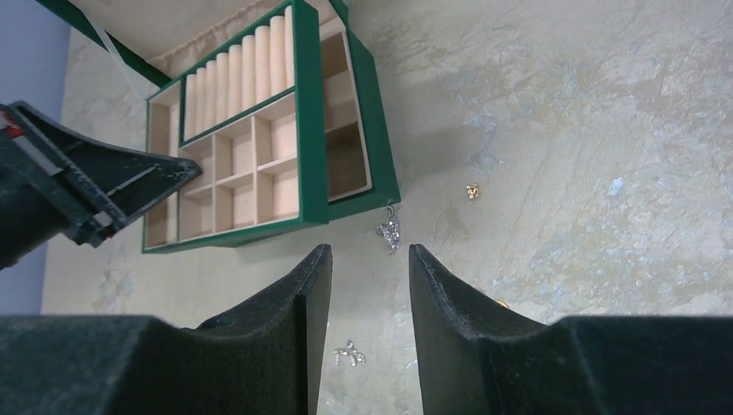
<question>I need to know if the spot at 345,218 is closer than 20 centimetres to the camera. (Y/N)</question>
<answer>N.</answer>
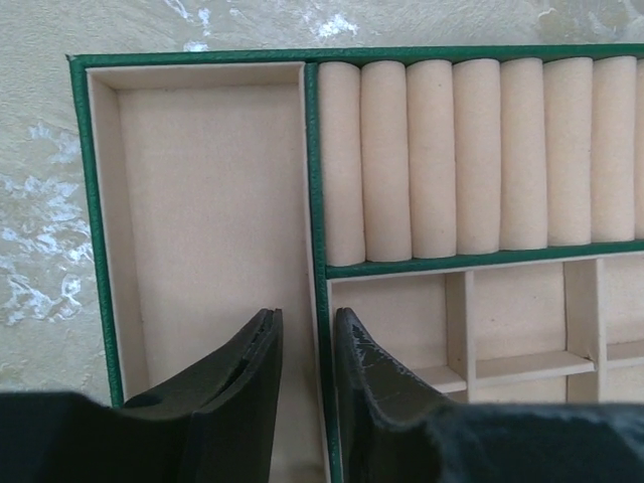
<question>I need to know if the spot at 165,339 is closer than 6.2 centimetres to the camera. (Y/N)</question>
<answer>N.</answer>
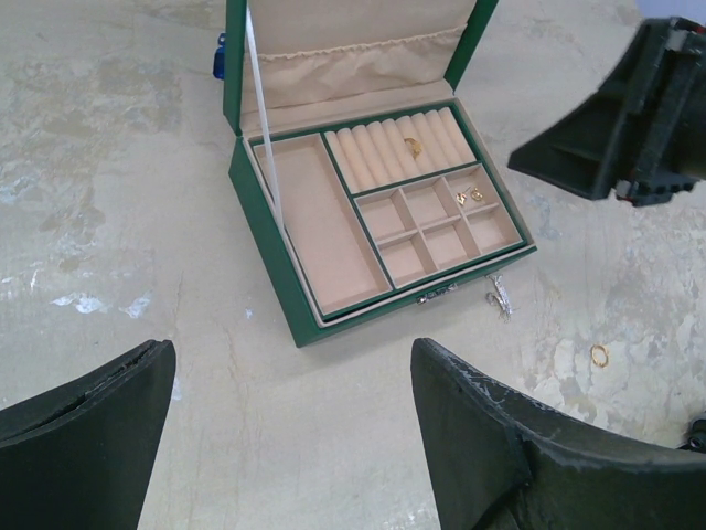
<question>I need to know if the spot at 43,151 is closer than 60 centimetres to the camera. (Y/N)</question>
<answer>Y.</answer>
